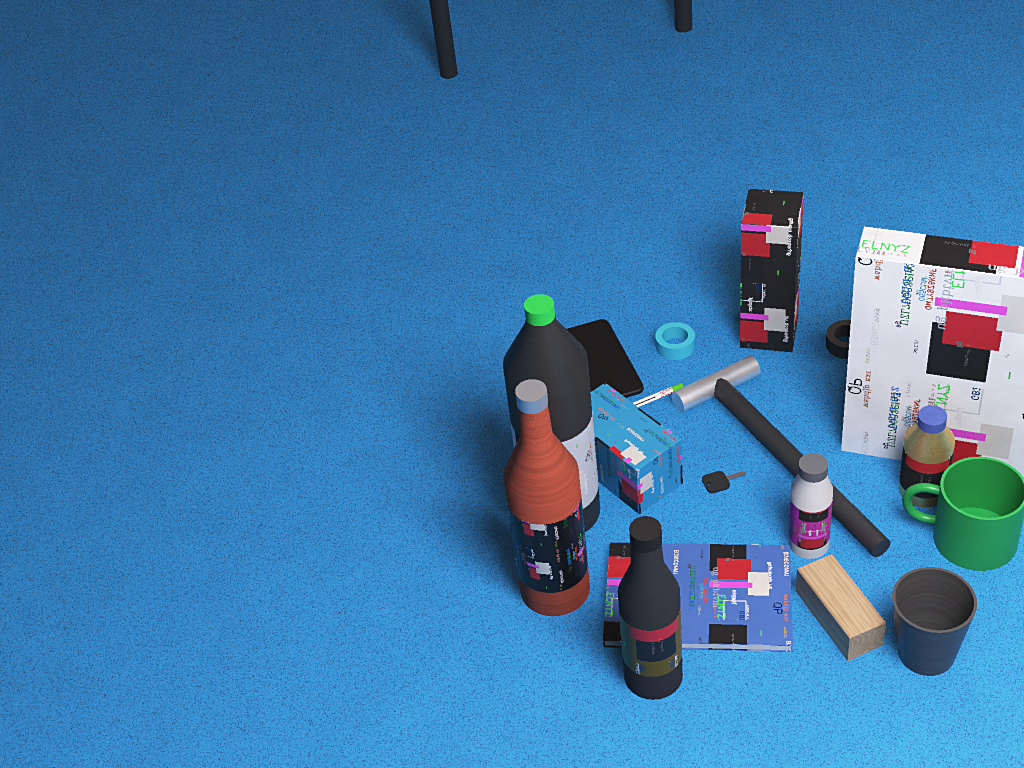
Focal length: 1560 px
Prompt: Before I pick it up, is the bottle at (811, 508) wider than 0.29ft? Write 1 for yes and 0 for no.
Response: 0

Prompt: I want to know how far the box at (770, 269) is from the camera.
Response: Approximately 6.0ft.

Prompt: How wide do my fingers need to spread to hold the box at (770, 269)?
Response: Approximately 0.2ft.

Prompt: Could you tell me how far apart the hammer at (773, 441) and the box at (770, 269) really are?
Response: Approximately 0.7ft.

